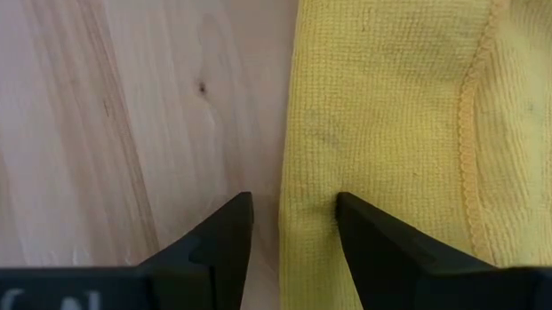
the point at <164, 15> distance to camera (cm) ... 11
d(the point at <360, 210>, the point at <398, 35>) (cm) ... 7
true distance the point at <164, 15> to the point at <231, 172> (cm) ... 7
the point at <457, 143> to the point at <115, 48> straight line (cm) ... 13
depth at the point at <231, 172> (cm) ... 11
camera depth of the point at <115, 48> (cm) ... 11
